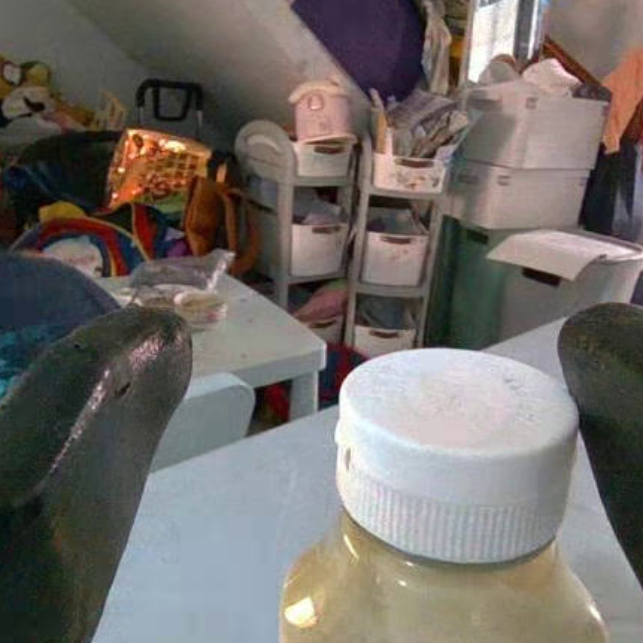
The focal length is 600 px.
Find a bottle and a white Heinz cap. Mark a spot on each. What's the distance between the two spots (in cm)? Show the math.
Bottle: at (440, 566), depth ≈ 7.9 cm
White Heinz cap: at (458, 439), depth ≈ 7.9 cm
Offset in the image plane ≈ 1.7 cm
Depth offset = 7.9 − 7.9 = 0.0 cm
Straight-line distance = √(offset in the image plane² + depth offset²) = √(1.7² + 0.0²) = 1.7 cm
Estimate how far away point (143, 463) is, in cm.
8.6
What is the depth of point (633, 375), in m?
0.076
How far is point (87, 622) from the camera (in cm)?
6.8
